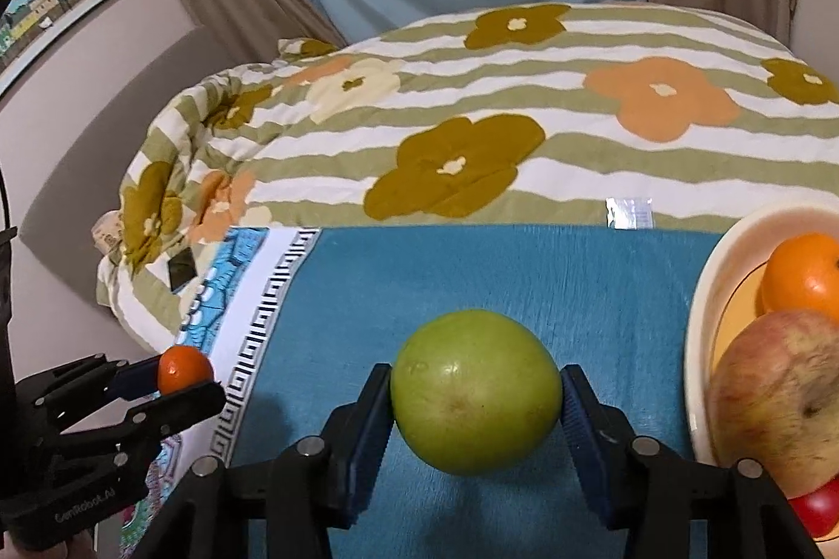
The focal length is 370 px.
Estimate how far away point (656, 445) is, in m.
0.072
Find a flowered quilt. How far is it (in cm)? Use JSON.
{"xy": [519, 113], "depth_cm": 58.0}
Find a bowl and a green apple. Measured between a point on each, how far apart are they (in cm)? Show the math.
Bowl: at (721, 307), depth: about 15.3 cm
Green apple: at (475, 387), depth: about 9.2 cm
Offset in the image plane: about 12.1 cm
Depth offset = 15.3 - 9.2 = 6.1 cm
Straight-line distance = sqrt(offset in the image plane^2 + depth offset^2) = sqrt(12.1^2 + 6.1^2) = 13.6 cm
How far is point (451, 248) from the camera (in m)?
0.236
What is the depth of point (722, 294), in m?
0.150
